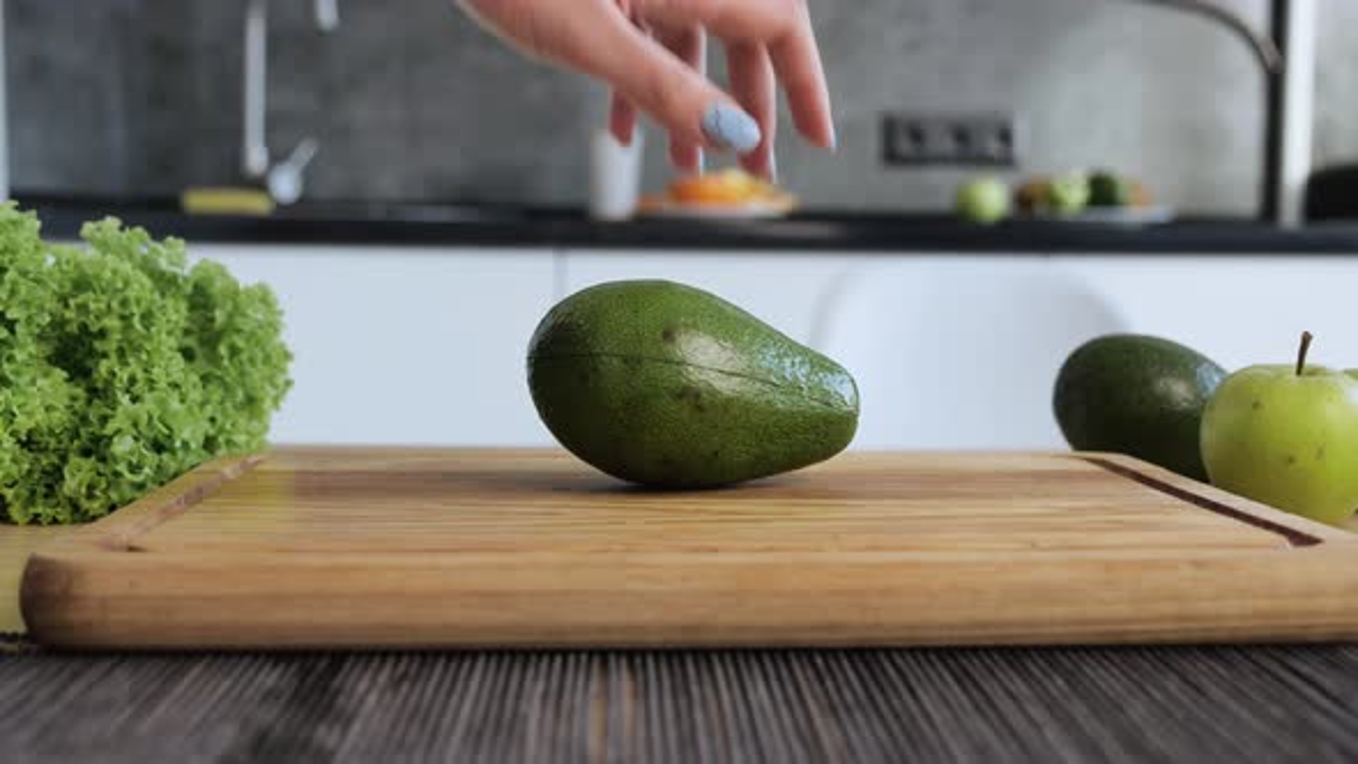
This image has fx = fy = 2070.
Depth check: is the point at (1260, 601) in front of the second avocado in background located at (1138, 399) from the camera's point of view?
Yes.
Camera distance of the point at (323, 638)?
About 0.732 metres.
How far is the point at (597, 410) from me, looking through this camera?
About 0.854 metres.
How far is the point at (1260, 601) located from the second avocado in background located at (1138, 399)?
About 0.220 metres.
